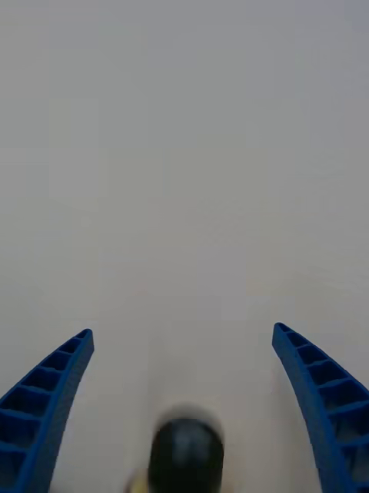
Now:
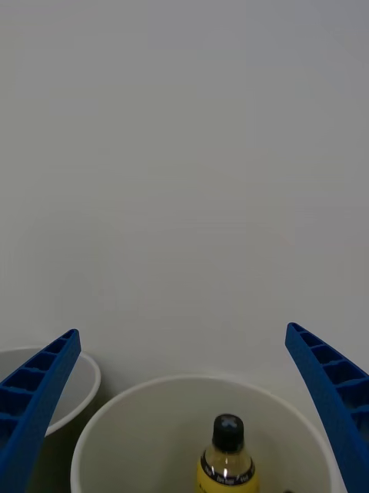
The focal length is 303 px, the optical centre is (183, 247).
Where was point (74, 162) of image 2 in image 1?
out of view
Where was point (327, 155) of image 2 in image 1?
out of view
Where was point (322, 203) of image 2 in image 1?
out of view
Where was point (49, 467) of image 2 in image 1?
out of view
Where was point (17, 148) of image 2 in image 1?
out of view
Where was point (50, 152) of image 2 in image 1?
out of view
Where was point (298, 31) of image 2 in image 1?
out of view
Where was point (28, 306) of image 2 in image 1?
out of view
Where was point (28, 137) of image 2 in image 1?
out of view
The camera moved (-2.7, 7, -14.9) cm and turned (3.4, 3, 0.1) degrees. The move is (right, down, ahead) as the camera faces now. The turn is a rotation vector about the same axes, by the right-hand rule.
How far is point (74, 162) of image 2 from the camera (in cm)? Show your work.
Same point in image 1: out of view, so can't triangulate
Depth by eye ~ 38.2 cm
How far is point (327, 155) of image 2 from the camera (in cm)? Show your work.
Same point in image 1: out of view, so can't triangulate
Depth by eye ~ 28.8 cm
